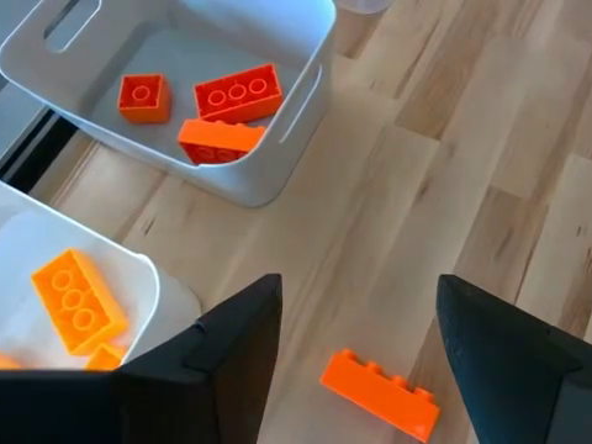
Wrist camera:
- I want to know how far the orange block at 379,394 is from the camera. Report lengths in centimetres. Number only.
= 21.4
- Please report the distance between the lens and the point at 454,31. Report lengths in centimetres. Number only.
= 32.5
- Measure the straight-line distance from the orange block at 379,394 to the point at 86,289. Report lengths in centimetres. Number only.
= 19.8
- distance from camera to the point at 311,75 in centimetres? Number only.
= 24.8
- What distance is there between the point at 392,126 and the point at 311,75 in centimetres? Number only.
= 8.7
